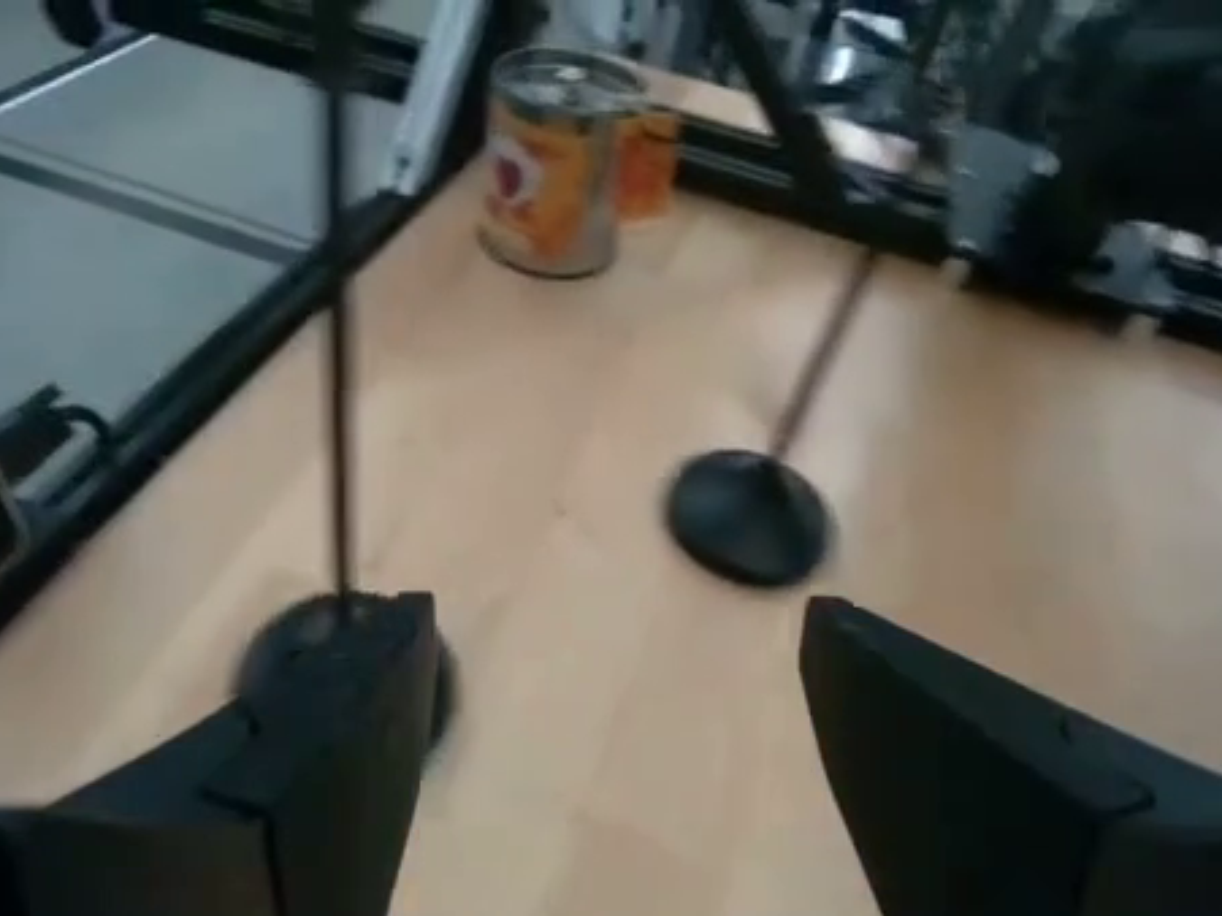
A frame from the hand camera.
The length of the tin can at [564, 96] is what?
4.2 in.
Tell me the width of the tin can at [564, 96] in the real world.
2.6 in.
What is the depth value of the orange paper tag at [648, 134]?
16.3 in.
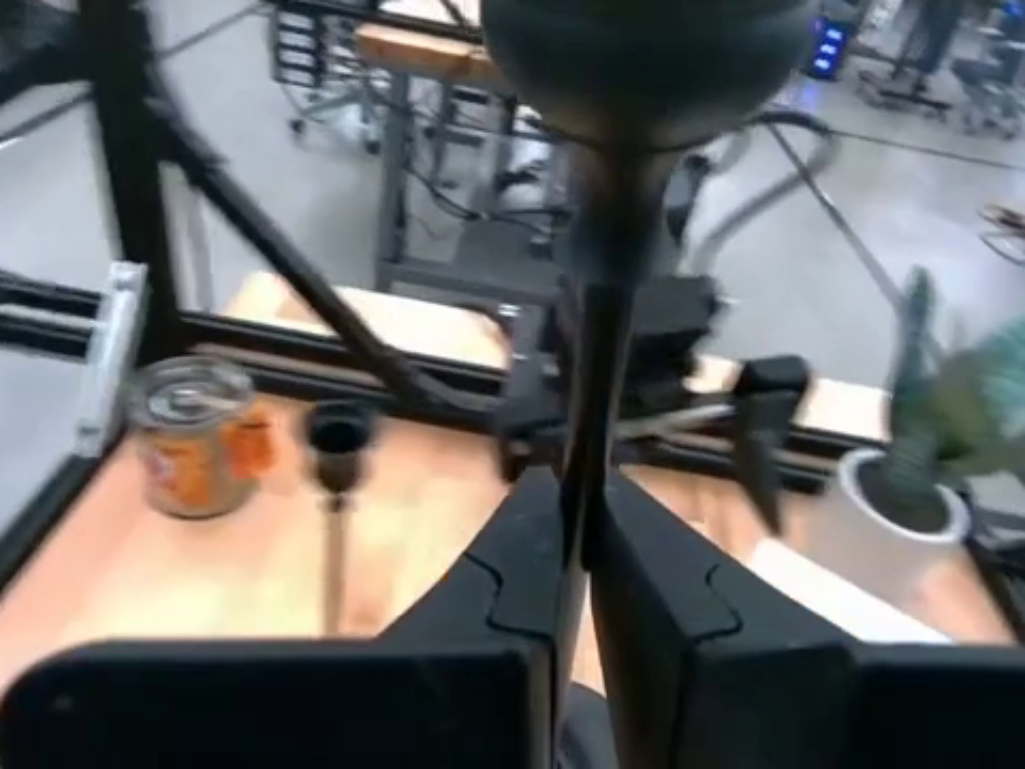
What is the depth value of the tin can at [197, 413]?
17.8 in.
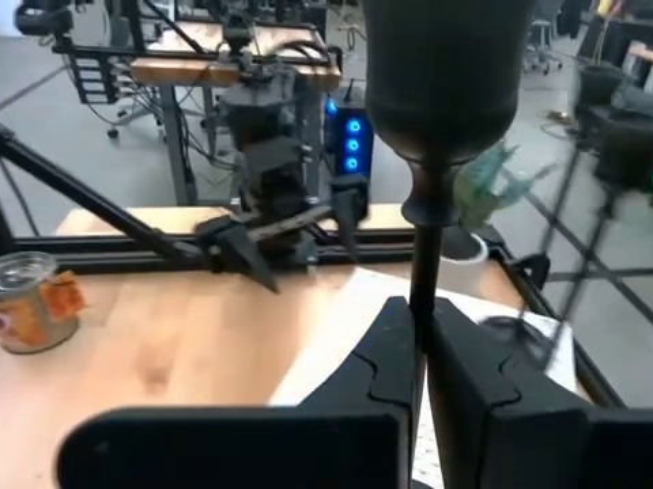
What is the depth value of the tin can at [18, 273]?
18.7 in.
